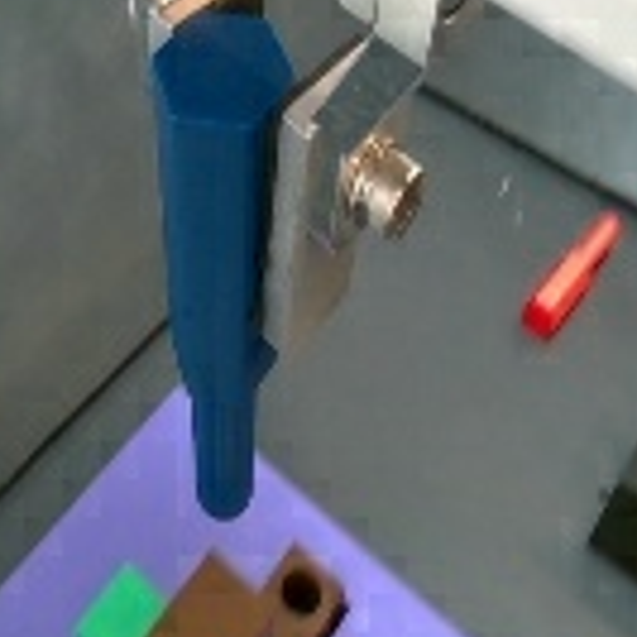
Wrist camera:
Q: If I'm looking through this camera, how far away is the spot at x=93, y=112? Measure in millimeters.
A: 480 mm
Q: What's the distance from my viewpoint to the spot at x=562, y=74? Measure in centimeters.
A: 63.8 cm
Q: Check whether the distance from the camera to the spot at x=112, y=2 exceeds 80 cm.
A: no
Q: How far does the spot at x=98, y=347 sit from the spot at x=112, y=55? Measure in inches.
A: 5.7 in
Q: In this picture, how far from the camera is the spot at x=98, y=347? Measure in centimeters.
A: 46.9 cm
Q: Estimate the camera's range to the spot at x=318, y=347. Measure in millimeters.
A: 514 mm
